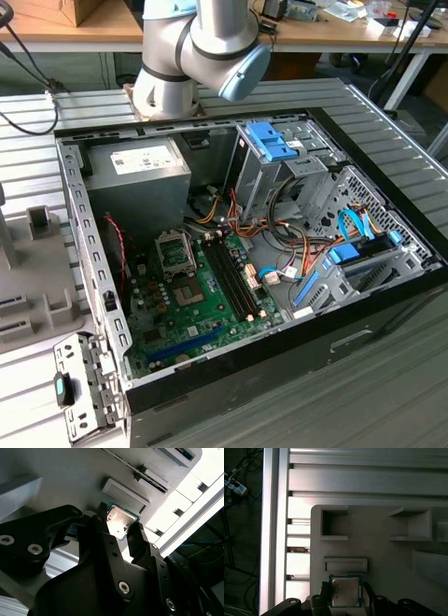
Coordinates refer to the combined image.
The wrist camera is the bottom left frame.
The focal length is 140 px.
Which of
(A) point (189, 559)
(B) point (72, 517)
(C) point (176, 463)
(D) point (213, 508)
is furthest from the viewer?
(A) point (189, 559)

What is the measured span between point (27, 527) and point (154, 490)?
0.122m

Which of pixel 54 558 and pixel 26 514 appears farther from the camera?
pixel 54 558

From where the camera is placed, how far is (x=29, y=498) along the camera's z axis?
0.162 m

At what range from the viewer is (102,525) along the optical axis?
4.19 inches

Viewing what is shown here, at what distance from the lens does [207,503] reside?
0.182 m

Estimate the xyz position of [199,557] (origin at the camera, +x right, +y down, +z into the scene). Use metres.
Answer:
(0.844, 0.251, 1.315)

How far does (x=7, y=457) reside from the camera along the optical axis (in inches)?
5.96

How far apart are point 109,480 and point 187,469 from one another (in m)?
0.089

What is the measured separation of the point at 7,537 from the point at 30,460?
0.129m

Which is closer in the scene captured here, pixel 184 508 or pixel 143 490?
pixel 143 490

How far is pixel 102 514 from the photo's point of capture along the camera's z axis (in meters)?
0.126

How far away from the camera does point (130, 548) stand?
14.3cm

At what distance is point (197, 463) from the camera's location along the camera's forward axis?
0.158 metres

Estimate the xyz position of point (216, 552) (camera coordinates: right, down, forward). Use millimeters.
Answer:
(982, 199, 1286)

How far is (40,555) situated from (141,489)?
0.453 feet

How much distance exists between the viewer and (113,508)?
0.141 metres

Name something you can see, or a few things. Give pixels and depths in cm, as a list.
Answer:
- cpu (120, 522): 14.9 cm
- grey fixture plate (70, 476): 16.0 cm
